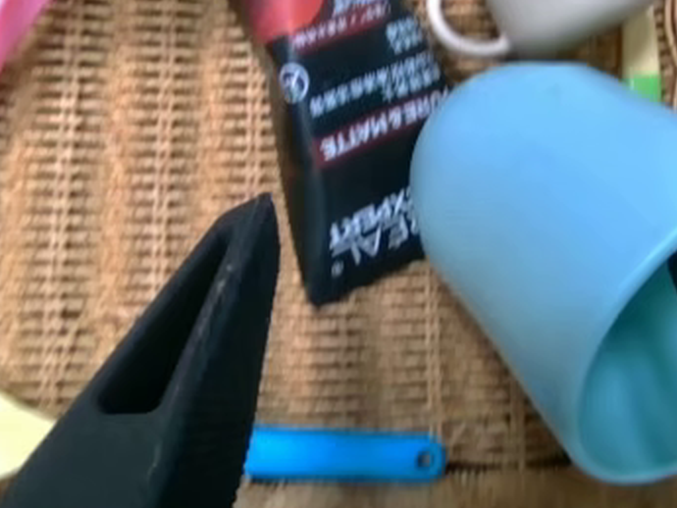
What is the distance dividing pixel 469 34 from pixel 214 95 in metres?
0.091

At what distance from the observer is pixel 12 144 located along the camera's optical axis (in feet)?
0.687

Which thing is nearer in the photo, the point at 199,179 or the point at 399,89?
the point at 399,89

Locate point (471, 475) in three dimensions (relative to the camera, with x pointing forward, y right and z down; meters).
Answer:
(0.205, 0.044, 0.072)

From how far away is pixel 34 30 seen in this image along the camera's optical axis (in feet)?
0.691

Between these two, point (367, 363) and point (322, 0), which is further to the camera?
point (367, 363)

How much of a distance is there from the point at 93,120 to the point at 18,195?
0.105ft

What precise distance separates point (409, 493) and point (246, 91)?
139 millimetres

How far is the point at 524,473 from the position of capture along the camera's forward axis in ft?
0.672

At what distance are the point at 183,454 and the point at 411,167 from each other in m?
0.127

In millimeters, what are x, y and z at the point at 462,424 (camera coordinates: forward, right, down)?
(214, 42, 58)

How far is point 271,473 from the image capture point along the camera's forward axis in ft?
0.641

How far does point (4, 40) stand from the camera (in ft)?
0.626

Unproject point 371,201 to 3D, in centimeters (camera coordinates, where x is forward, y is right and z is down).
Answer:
(19.4, 1.1, -1.6)

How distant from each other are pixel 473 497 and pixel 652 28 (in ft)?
0.569

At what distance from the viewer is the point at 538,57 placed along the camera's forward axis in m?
0.199

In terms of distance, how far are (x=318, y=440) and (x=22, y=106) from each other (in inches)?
5.48

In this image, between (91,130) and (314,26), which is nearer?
(314,26)

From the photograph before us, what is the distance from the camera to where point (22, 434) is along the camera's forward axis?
0.653ft

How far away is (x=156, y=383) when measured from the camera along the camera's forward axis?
92 millimetres

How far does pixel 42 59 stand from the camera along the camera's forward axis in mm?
211
